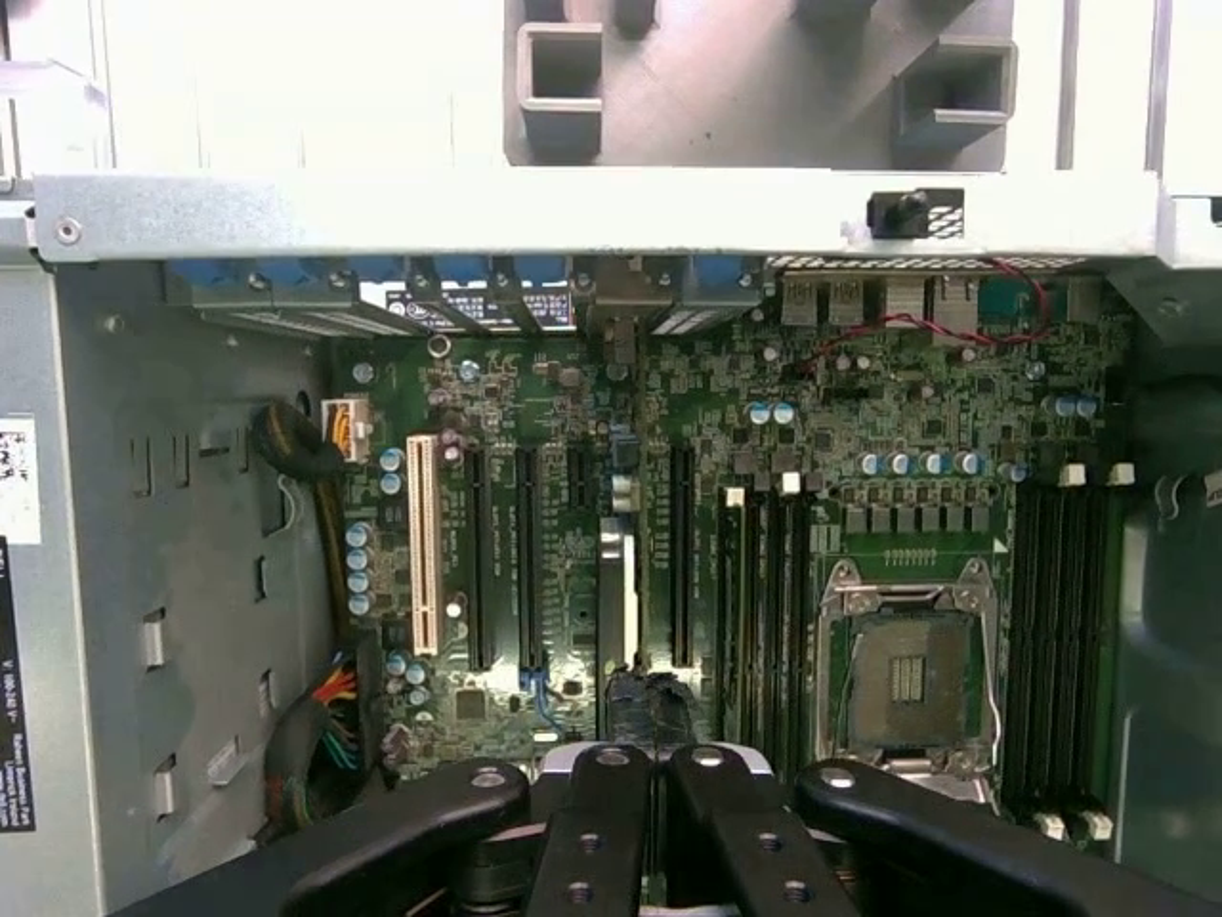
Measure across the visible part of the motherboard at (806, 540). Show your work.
True size ≈ 31.1 cm
Endpoints: (347, 530), (1109, 547)
Size in pixels = √((1109 − 347)² + (547 − 530)²) = 762 px
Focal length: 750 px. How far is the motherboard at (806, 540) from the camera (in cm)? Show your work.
Depth = focal length × true size ÷ size in pixels = 750 × 31.1 ÷ 762 = 30.6 cm
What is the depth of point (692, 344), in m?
0.299
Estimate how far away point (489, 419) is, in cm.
29.9
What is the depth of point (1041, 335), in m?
0.302
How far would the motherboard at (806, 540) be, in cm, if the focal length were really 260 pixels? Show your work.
Depth = focal length × true size ÷ size in pixels = 260 × 31.1 ÷ 762 = 10.6 cm
